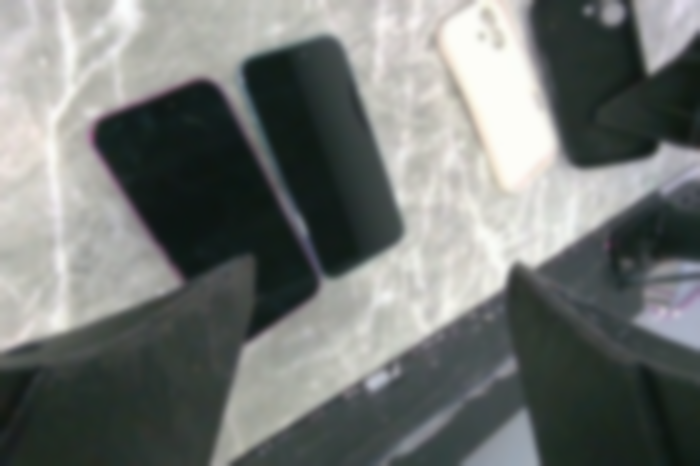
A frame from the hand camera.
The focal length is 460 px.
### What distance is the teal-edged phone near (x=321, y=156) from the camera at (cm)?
Somewhere near 28.9 centimetres.

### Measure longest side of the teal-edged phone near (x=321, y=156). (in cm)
close to 14.4 centimetres

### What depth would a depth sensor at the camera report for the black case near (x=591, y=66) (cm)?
Depth: 36.9 centimetres.

